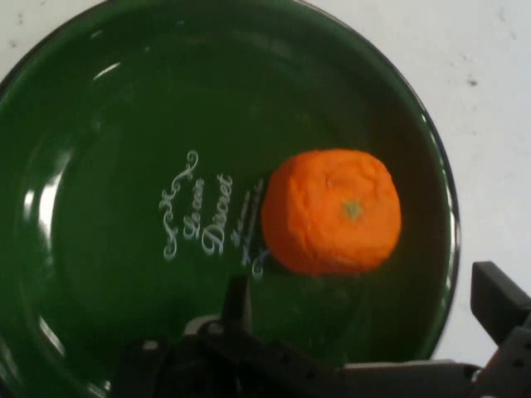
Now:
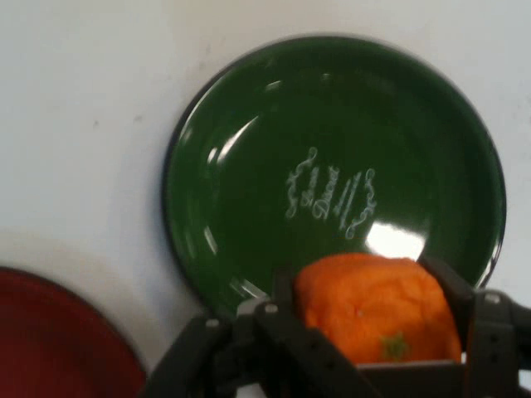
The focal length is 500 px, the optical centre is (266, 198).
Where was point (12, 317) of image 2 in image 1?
out of view
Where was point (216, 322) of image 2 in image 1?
on the gripper
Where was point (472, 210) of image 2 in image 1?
[415, 214]
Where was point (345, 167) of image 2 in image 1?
[241, 174]
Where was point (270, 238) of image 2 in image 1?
[142, 293]
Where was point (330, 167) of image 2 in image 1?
[219, 176]
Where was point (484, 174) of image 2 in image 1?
[425, 165]
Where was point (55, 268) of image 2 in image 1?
out of view
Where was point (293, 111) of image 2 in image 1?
[156, 101]
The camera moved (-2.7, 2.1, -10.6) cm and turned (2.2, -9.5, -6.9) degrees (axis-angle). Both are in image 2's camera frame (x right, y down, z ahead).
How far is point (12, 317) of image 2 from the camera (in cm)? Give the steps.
In image 1: out of view, so can't triangulate
Depth by eye ≈ 32.9 cm
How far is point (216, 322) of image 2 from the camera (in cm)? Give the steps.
In image 1: it moves with the camera, so can't triangulate
Depth by eye ≈ 13.3 cm
